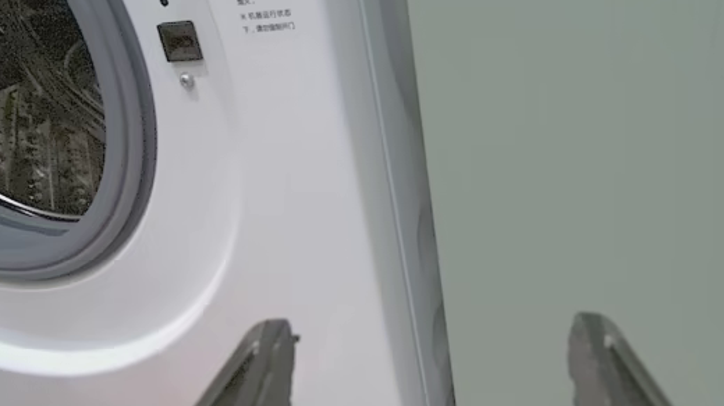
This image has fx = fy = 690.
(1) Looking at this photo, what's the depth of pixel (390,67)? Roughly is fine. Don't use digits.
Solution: thirty-eight centimetres
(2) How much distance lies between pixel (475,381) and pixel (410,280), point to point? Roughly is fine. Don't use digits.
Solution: nine centimetres
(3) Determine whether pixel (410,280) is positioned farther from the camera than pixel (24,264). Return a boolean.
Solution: false
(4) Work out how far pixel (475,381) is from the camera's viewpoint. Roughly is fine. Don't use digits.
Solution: forty-six centimetres
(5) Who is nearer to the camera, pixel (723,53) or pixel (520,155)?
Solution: pixel (723,53)
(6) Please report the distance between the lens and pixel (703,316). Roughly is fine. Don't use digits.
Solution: thirty-nine centimetres
